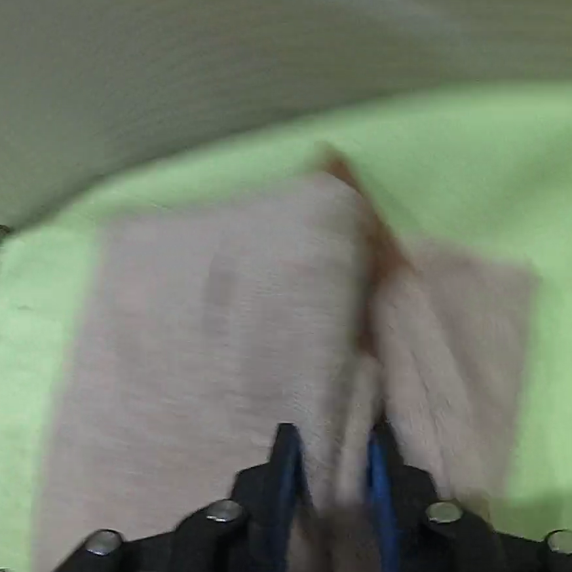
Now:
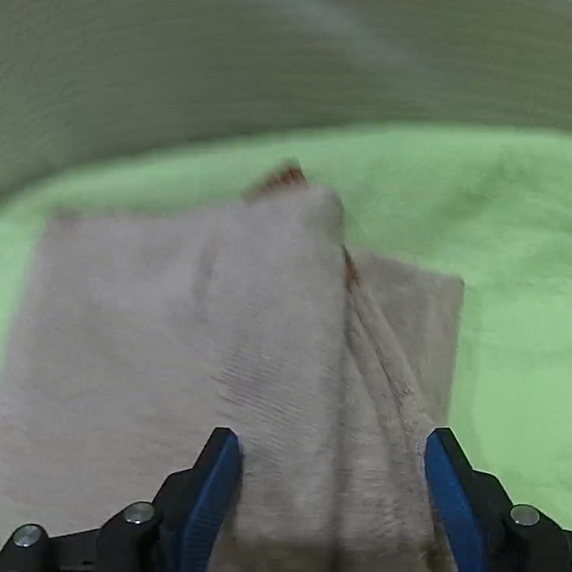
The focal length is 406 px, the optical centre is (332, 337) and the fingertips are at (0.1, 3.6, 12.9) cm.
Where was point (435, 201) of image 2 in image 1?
[504, 179]
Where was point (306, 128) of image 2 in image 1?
[351, 106]
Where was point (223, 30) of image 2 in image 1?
[242, 15]
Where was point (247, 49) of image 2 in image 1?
[272, 31]
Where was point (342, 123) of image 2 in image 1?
[389, 97]
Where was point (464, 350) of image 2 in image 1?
[538, 353]
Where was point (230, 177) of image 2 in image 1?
[274, 166]
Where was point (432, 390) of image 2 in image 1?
[495, 399]
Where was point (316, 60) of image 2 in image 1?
[348, 33]
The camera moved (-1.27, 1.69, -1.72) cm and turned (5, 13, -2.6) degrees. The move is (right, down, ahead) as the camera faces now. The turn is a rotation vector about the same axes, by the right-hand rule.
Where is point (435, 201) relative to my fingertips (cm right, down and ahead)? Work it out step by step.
Same point in image 1: (504, 179)
Lens distortion: too large to triangulate
Estimated depth ≈ 19.2 cm
Right of the camera ≈ 5.2 cm
Down from the camera ≈ -6.9 cm
Offset = (right, down, depth) − fingertips = (5.2, -6.9, 19.2) − (0.1, 3.6, 12.9) = (5.1, -10.5, 6.3) cm
Between the fingers? no
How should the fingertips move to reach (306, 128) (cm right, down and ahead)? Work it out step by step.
Same point in image 1: (351, 106)
Lens distortion: too large to triangulate
Estimated depth ≈ 21.3 cm
Right of the camera ≈ -1.5 cm
Down from the camera ≈ -12.2 cm
Offset = (right, down, depth) − fingertips = (-1.5, -12.2, 21.3) − (0.1, 3.6, 12.9) = (-1.6, -15.8, 8.4) cm
Between the fingers? no
